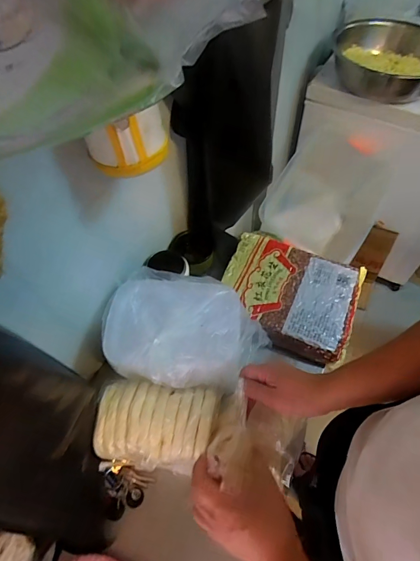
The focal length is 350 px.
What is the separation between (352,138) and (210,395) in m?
1.067

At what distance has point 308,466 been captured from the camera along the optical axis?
534 mm

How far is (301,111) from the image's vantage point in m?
1.318

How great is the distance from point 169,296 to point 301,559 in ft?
1.250

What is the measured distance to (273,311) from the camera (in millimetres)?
706

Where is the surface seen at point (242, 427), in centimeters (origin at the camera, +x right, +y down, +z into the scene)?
(5.2, 22.3, 54.5)

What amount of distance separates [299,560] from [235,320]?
0.300 metres

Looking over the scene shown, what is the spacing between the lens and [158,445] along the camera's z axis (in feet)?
1.805

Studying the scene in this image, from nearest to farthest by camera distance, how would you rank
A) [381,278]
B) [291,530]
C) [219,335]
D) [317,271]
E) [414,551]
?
[414,551]
[291,530]
[219,335]
[317,271]
[381,278]

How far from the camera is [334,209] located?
1.404 metres

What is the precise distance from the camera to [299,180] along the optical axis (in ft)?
4.351

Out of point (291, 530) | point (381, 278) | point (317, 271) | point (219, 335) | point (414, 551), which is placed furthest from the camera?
point (381, 278)

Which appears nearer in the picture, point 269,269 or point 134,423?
point 134,423

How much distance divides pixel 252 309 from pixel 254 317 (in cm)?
1.9

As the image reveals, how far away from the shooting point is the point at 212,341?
1.783 feet

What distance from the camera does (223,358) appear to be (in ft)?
1.761

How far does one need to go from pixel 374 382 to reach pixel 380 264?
4.322 feet

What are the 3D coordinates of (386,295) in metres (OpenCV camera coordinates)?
(0.883, 0.073, 1.695)

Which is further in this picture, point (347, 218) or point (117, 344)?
point (347, 218)

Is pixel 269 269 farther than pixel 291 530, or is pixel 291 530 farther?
pixel 269 269

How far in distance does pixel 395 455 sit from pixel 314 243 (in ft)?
4.207

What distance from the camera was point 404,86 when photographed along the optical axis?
98.5 cm

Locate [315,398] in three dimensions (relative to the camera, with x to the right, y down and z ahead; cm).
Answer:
(14.3, 15.7, 47.3)
